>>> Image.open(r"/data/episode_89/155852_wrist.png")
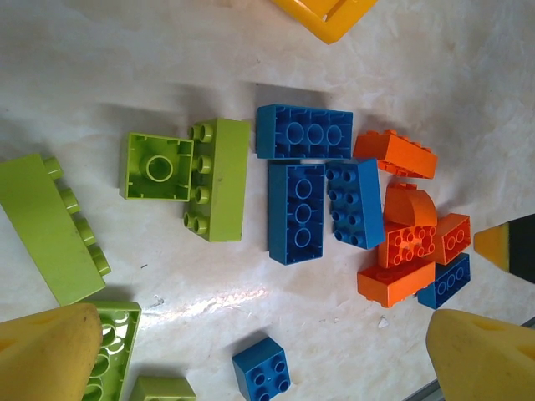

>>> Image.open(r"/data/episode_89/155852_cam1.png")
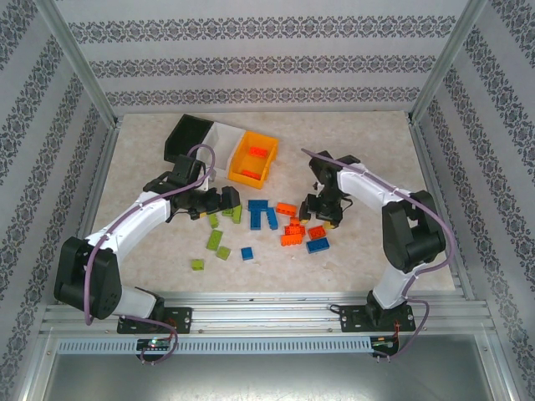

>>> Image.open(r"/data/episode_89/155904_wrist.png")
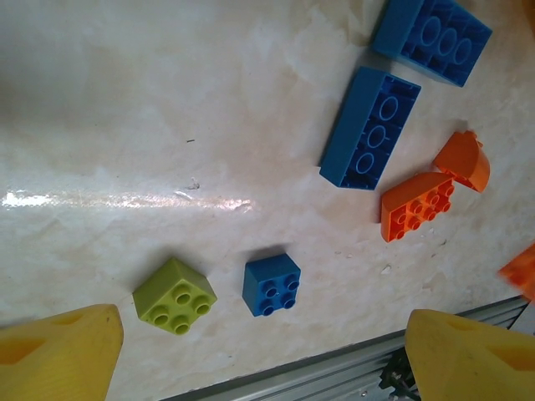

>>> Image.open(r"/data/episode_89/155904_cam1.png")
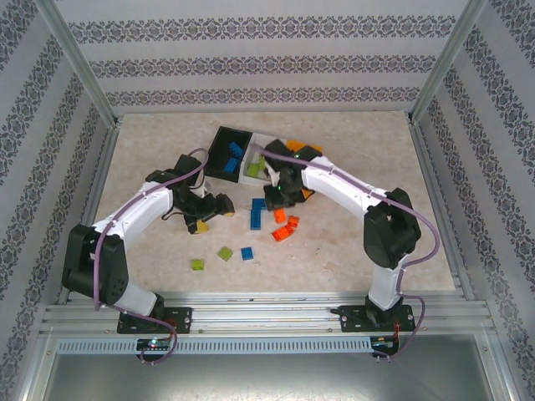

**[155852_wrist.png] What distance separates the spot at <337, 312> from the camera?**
10.8 inches

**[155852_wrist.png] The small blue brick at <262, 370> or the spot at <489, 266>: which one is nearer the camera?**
the small blue brick at <262, 370>

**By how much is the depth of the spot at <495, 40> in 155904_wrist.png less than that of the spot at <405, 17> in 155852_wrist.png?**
1.9 inches

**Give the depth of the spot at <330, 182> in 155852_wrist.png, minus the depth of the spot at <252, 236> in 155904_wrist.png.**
1.6 inches

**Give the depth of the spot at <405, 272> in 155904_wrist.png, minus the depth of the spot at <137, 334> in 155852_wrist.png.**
5.5 inches

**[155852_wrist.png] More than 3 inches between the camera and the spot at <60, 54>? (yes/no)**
yes

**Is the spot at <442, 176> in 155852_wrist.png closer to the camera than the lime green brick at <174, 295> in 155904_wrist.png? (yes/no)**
no

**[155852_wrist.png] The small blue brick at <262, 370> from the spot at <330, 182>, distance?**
5.5 inches

